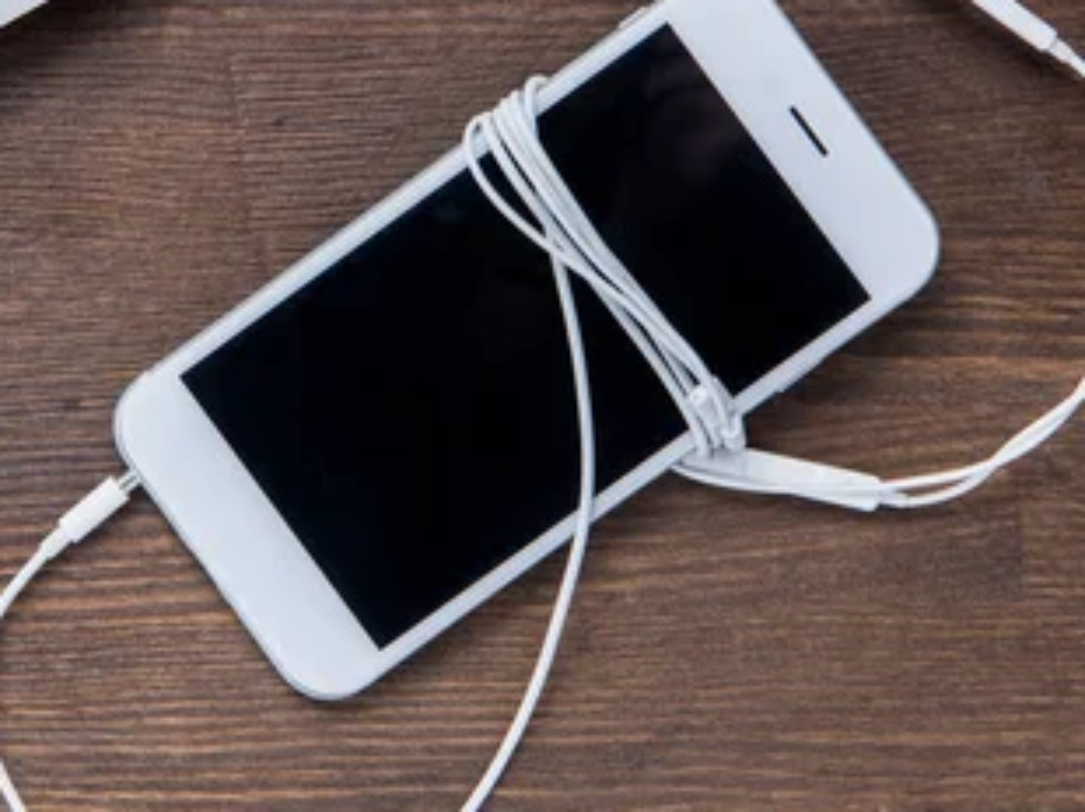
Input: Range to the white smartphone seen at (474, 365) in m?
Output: In camera coordinates, the white smartphone seen at (474, 365) has a depth of 0.575 meters.
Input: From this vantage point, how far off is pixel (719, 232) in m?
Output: The camera sees pixel (719, 232) at a depth of 0.574 meters.
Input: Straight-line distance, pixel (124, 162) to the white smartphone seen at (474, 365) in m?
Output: The straight-line distance between pixel (124, 162) and the white smartphone seen at (474, 365) is 0.072 meters.
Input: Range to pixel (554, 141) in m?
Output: The range from the camera to pixel (554, 141) is 0.571 meters.
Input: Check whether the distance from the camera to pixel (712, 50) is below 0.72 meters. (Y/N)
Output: Y.
